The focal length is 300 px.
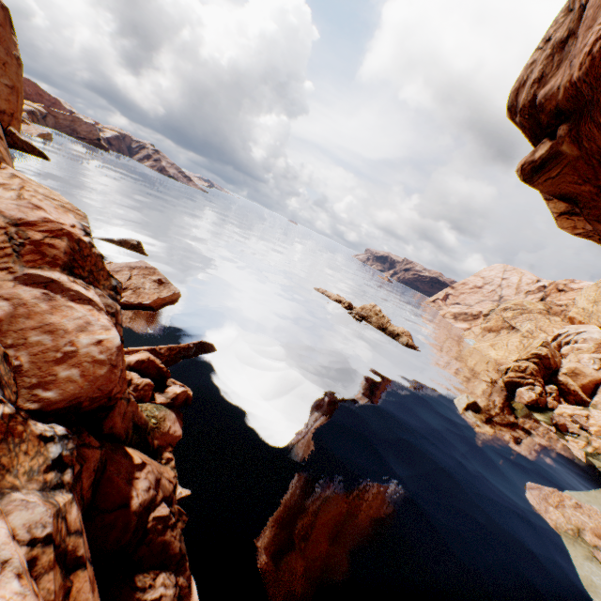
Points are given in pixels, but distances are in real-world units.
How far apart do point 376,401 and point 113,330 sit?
18045mm

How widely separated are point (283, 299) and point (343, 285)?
108 ft

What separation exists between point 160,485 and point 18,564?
555 centimetres

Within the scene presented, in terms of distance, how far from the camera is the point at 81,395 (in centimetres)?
520

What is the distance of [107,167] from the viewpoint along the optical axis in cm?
7250

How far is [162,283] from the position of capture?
59.4 feet

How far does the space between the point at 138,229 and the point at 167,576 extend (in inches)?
1341

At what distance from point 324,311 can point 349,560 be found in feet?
93.1

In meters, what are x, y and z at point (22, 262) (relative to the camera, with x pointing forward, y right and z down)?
(5.61, -5.19, -0.71)

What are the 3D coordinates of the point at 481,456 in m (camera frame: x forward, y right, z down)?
(19.77, 11.89, 10.28)

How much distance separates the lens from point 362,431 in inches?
642

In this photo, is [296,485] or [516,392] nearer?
[296,485]

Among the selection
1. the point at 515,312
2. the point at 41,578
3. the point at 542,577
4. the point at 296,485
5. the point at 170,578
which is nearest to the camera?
the point at 41,578

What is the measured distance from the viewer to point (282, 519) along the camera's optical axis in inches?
378

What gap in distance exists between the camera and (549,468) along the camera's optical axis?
904 inches

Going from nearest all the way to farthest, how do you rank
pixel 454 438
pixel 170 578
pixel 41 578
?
pixel 41 578 < pixel 170 578 < pixel 454 438

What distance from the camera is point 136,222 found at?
3653 centimetres

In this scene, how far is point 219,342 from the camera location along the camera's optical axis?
18344mm

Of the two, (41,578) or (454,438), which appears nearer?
(41,578)

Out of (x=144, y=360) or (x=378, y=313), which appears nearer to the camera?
(x=144, y=360)

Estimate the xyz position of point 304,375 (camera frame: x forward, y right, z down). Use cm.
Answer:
(1938, 27, 481)

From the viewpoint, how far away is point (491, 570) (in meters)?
11.4

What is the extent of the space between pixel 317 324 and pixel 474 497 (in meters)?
18.7
